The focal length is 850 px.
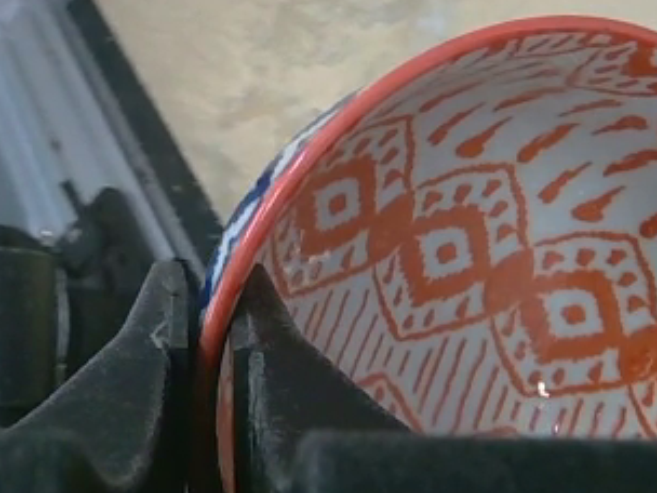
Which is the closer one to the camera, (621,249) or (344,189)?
(344,189)

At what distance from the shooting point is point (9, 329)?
1.142 feet

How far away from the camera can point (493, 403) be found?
0.179 m

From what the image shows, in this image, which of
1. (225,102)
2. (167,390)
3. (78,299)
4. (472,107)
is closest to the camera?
(167,390)

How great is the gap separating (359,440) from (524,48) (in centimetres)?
11.4

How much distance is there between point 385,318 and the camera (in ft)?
0.552

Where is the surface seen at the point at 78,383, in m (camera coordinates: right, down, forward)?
(-0.027, 0.015, 0.090)

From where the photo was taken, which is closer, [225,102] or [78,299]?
[78,299]

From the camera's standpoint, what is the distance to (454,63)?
0.136 m

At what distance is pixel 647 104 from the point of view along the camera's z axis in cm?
15.7

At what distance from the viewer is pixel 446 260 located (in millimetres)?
172

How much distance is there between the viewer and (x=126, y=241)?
48.3 centimetres

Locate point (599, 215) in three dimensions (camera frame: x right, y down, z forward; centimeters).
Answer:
(5.3, -0.6, 17.5)

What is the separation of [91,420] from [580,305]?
12.4 cm

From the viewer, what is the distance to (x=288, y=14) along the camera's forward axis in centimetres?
44.7

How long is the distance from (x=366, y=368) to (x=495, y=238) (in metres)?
0.036

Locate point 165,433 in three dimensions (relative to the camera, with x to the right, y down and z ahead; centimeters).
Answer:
(-1.5, 1.7, 7.8)

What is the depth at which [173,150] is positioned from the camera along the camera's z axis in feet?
1.592

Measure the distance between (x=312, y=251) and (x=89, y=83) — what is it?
430 millimetres

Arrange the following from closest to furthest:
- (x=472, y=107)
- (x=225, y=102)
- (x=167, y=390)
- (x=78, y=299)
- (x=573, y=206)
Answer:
(x=167, y=390), (x=472, y=107), (x=573, y=206), (x=78, y=299), (x=225, y=102)

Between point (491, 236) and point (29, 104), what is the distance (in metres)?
0.471

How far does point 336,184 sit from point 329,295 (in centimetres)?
2.1

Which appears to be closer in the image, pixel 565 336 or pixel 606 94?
pixel 606 94
